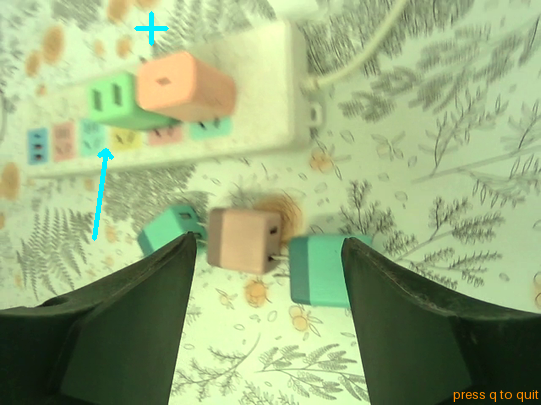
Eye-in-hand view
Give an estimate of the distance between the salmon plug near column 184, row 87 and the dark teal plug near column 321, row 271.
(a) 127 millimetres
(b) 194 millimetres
a
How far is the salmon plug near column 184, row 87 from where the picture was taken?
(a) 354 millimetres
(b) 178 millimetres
b
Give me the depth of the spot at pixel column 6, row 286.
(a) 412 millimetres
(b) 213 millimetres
a
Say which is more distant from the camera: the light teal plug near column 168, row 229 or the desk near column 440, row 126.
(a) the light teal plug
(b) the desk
a
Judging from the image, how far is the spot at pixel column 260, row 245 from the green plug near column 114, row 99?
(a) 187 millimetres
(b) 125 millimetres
b
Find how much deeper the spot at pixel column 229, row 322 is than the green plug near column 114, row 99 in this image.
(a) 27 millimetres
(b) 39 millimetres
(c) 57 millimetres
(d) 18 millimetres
c
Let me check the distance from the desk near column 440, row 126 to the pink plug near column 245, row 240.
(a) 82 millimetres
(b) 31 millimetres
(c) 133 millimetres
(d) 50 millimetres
c
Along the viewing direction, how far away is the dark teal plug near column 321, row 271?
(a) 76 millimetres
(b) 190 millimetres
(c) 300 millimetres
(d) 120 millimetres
b
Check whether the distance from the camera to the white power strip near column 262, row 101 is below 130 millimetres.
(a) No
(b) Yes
a
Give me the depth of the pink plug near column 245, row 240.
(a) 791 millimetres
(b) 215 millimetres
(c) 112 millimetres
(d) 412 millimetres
b
